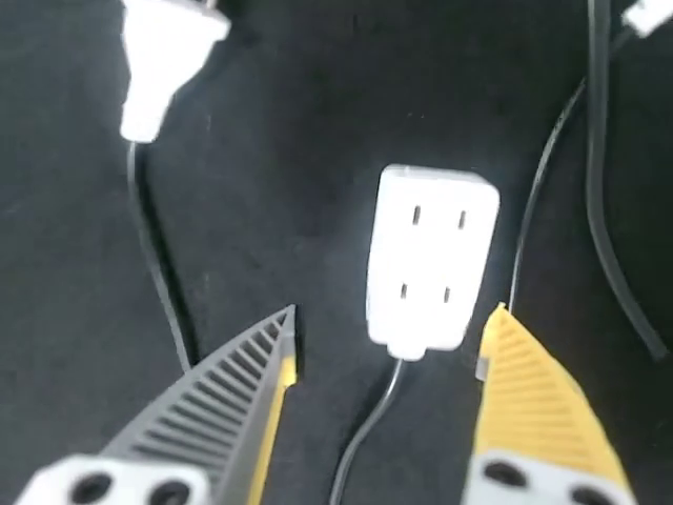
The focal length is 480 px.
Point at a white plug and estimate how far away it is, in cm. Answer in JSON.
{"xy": [435, 215], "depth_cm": 12.4}
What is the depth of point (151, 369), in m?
0.168
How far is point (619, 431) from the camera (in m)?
0.170
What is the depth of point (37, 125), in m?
0.137
